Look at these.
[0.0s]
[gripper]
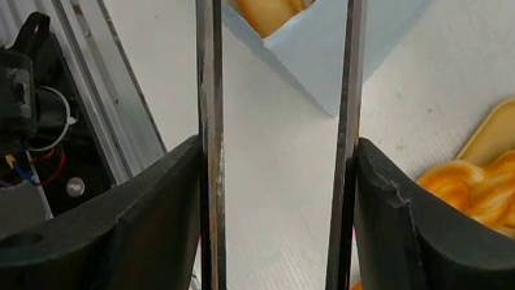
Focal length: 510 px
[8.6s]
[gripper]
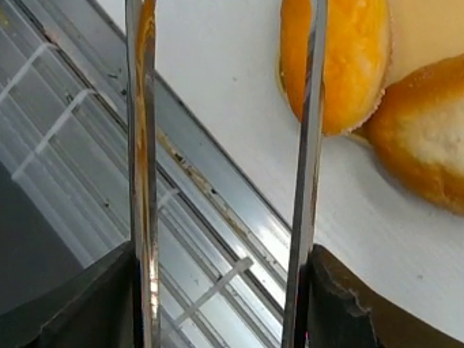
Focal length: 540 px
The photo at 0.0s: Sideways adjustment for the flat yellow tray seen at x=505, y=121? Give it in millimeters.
Right by 188 millimeters
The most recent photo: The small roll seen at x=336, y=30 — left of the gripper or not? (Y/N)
N
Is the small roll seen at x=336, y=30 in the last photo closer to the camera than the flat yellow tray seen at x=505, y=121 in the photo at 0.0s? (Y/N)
Y
